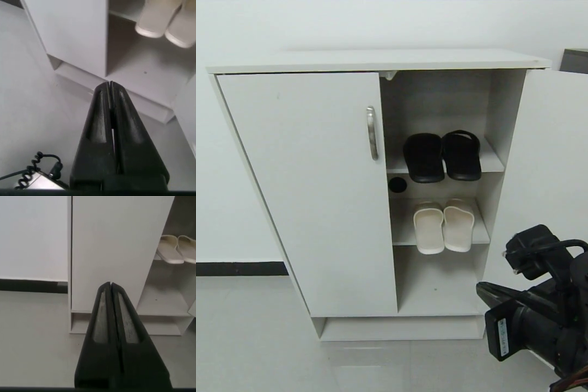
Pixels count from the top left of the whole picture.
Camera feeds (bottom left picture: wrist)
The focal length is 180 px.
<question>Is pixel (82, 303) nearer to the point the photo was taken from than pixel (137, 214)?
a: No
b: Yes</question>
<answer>a</answer>
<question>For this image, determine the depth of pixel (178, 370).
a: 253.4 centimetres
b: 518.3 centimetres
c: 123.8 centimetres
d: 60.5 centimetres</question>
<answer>d</answer>
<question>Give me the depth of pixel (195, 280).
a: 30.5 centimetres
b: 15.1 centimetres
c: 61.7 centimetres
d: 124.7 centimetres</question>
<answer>c</answer>
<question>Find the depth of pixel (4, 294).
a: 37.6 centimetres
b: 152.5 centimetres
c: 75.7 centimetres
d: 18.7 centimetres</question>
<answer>c</answer>
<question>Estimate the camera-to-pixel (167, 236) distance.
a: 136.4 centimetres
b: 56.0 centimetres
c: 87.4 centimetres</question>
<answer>b</answer>
